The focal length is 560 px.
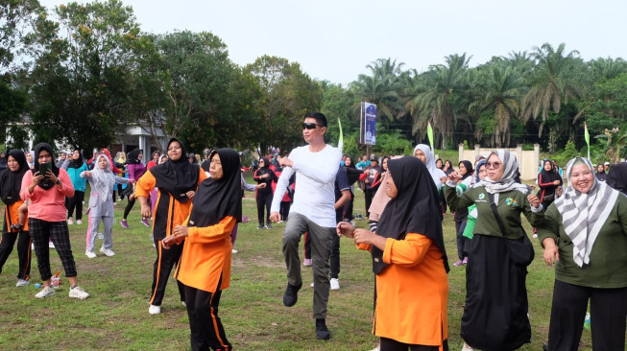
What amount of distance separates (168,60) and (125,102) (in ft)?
28.3

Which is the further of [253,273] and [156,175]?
[253,273]

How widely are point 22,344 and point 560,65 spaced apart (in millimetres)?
54558

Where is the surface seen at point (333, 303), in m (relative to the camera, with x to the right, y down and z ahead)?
(0.24, 1.52, 6.58)

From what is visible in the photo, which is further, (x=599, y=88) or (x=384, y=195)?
(x=599, y=88)

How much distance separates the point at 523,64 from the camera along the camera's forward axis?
58.7 m

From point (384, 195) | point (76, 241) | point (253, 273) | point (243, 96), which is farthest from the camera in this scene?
point (243, 96)

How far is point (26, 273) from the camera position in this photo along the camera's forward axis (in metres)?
7.26

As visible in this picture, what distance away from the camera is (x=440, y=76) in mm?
55406

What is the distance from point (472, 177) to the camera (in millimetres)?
8539

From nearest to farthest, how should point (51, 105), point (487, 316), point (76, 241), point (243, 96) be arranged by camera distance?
1. point (487, 316)
2. point (76, 241)
3. point (51, 105)
4. point (243, 96)

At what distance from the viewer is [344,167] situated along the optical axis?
26.1ft

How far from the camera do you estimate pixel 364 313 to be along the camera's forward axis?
6203 millimetres

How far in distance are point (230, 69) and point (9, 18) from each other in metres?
18.2

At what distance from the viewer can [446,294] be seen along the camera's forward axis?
346cm

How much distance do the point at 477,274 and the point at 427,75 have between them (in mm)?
58696

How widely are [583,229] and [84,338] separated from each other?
4468mm

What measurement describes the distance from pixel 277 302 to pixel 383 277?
11.1ft

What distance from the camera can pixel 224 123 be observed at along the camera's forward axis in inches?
1797

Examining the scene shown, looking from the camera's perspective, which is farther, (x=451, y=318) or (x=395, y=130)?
(x=395, y=130)

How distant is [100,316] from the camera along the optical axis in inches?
233

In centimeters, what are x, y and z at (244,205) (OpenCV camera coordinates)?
(-247, 108, 1980)

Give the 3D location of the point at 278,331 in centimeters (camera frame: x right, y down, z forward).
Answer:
(-34, 155, 550)
